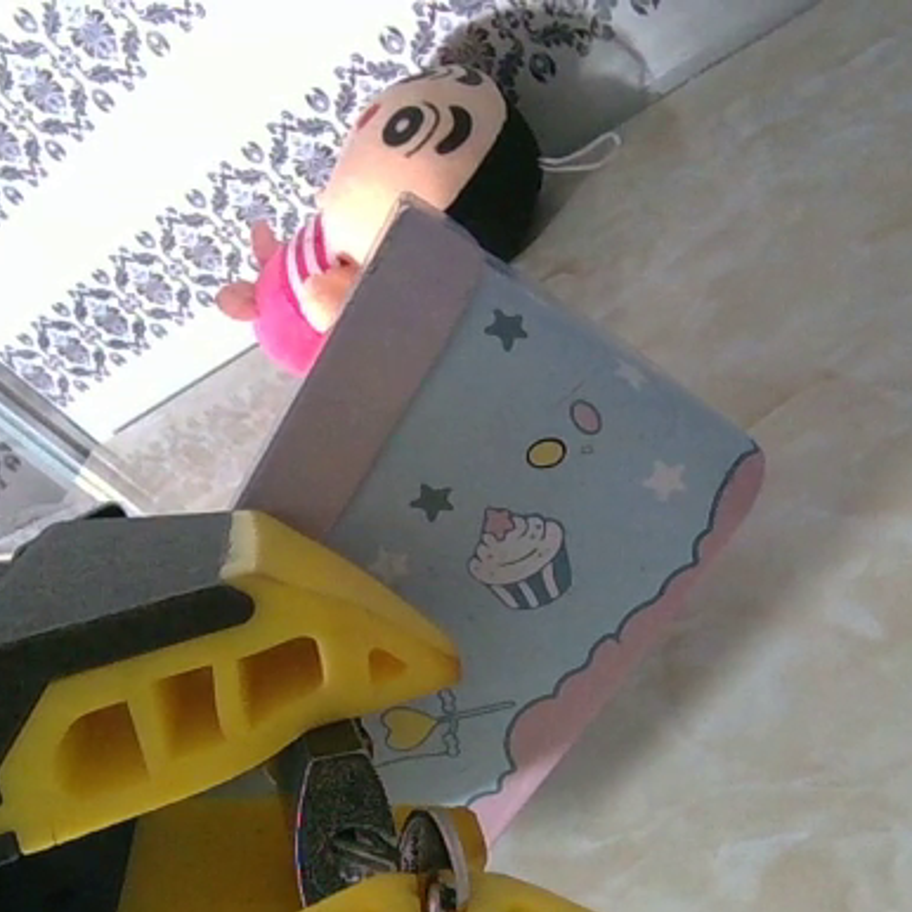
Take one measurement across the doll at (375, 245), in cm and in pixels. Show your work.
Actual size ≈ 17.4 cm
Edges: (269, 353), (514, 107)
Size in the image = √((514 - 269)² + (353 - 107)²) = 347 px
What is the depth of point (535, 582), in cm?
16.0
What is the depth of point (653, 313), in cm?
35.4
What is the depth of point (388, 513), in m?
0.153
